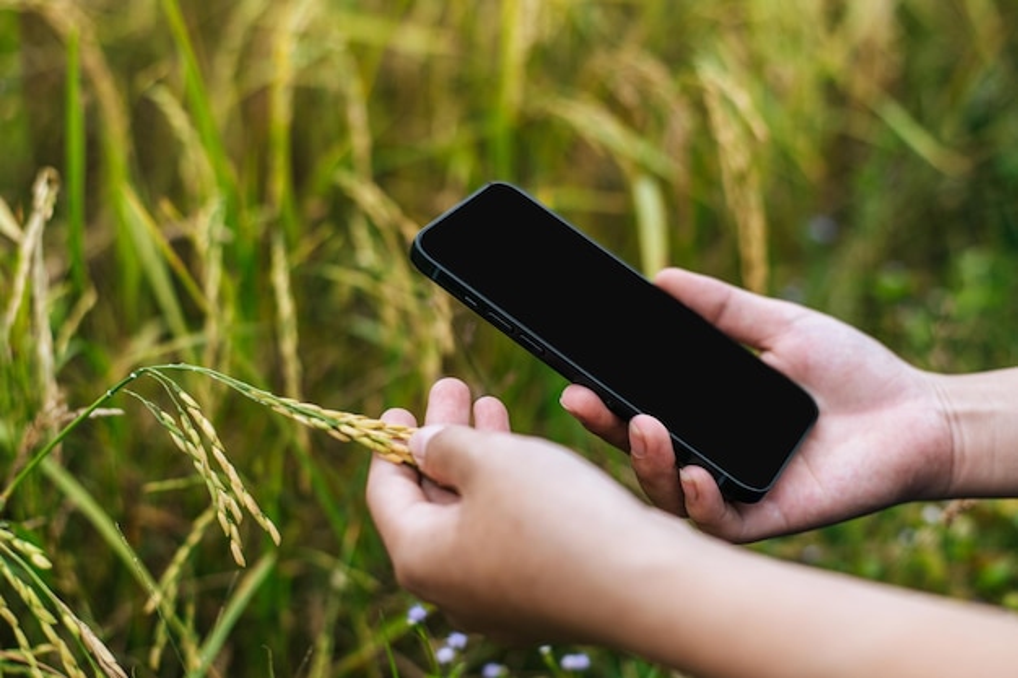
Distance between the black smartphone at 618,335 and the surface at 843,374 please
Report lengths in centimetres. 8.9
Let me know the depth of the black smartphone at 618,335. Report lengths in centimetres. 53.5
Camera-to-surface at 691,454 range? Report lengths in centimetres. 51.4
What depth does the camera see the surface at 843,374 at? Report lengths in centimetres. 56.9
